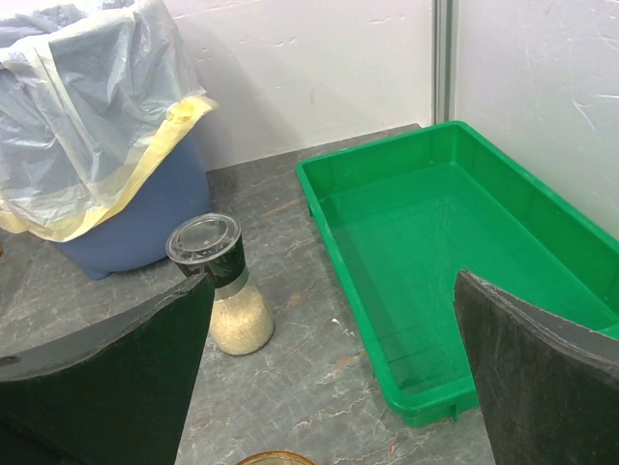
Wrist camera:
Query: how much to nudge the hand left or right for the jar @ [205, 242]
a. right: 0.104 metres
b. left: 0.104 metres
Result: b.
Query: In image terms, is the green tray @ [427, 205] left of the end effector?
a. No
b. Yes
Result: a.
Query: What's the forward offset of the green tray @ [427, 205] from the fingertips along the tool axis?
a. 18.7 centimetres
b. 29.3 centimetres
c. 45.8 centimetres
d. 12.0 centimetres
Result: b.
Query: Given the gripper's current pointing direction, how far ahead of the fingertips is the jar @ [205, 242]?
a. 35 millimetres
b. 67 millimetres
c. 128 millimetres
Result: c.
